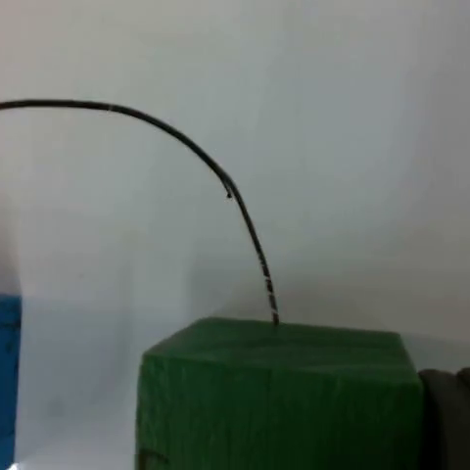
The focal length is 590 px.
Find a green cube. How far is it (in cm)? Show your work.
Location: (240, 396)
Opposite edges: (138, 394), (422, 394)
Span in pixels = 422 - 138 = 284 px
Physical span ≈ 5.2 cm
Distance from the camera = focal length * physical span / span in pixels = 590 * 5.2 / 284 = 10.8 cm
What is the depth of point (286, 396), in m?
0.108
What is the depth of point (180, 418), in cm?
11.2
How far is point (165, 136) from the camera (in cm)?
16.4
